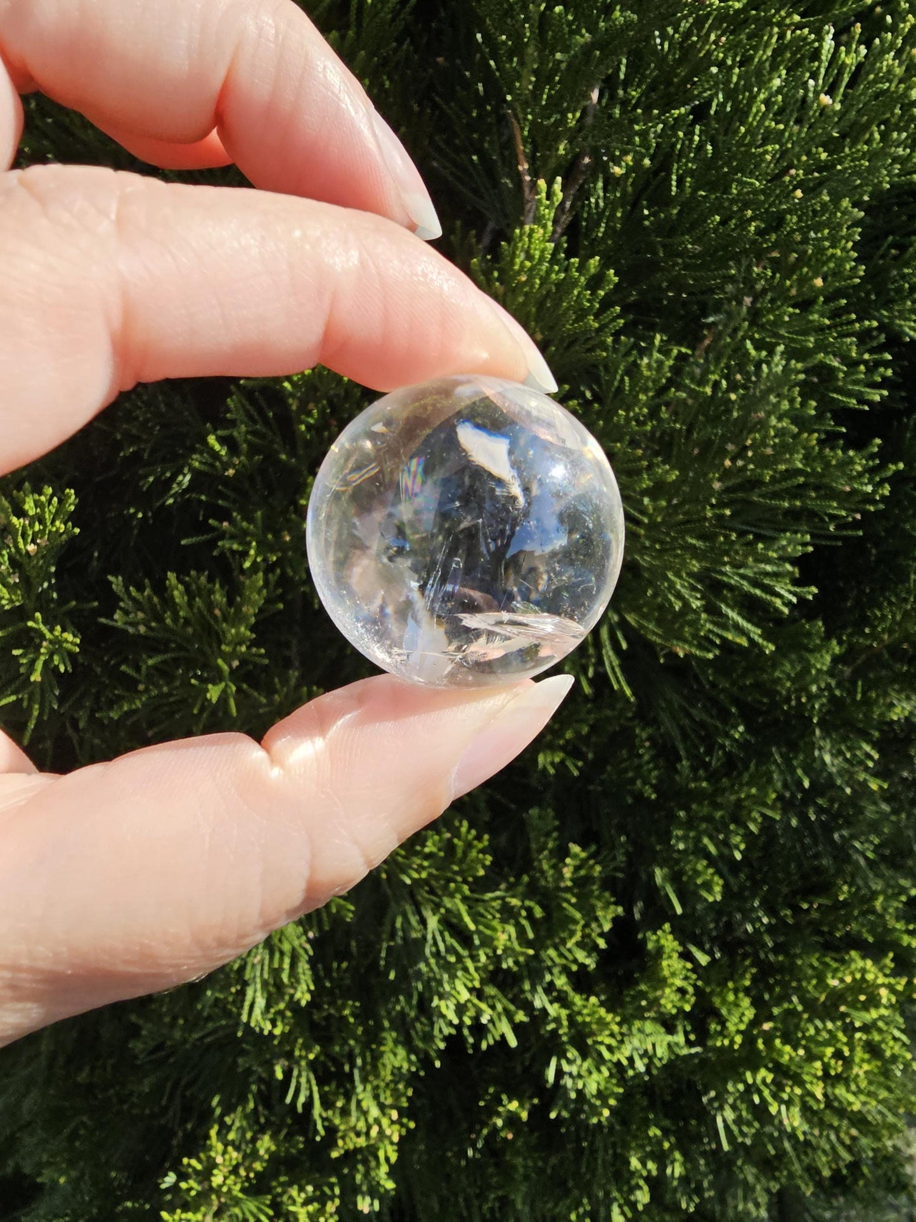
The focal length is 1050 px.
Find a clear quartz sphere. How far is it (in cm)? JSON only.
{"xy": [466, 532], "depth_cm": 11.5}
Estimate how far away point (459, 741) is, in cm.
13.2
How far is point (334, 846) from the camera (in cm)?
12.7
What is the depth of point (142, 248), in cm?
12.6
